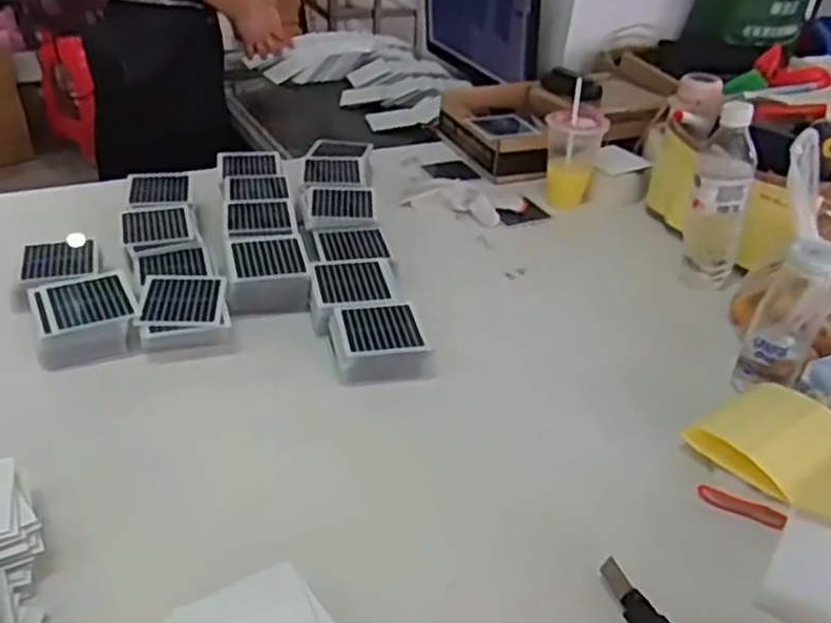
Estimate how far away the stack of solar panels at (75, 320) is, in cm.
82.6
